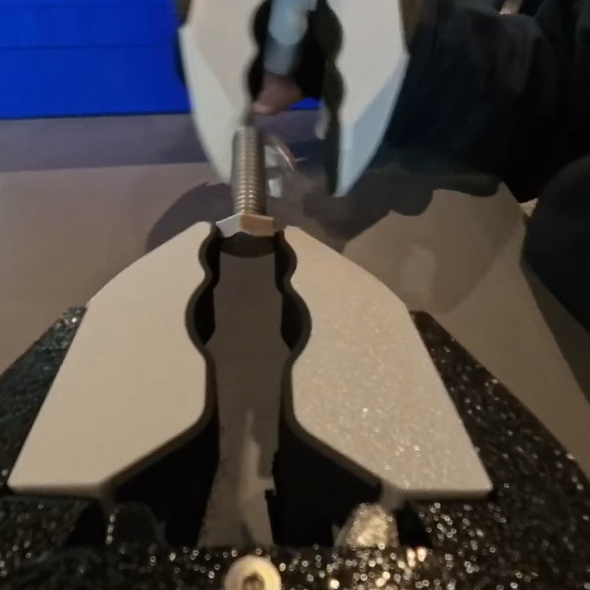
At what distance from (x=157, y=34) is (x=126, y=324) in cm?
27.6

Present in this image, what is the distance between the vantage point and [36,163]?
0.28m

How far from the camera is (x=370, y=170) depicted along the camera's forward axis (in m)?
0.32

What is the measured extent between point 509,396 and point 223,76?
0.12 m

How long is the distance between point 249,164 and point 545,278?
20.2 cm

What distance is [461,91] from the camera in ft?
0.97

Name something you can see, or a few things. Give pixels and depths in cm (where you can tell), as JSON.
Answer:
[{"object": "blue plastic bin", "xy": [64, 34], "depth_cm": 27.4}, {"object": "steel bolt", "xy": [248, 171], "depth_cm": 12.7}, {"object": "nut", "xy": [279, 158]}]

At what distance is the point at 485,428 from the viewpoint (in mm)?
76

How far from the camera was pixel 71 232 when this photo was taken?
0.24 m

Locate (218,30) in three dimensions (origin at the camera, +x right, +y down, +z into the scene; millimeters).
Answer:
(-26, -89, 148)

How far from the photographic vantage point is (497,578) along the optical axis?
59 millimetres

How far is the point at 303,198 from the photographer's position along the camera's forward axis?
29.3cm

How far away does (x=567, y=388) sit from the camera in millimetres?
222

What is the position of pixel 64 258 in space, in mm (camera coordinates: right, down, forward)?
(-122, -19, 231)

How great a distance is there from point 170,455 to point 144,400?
11 millimetres
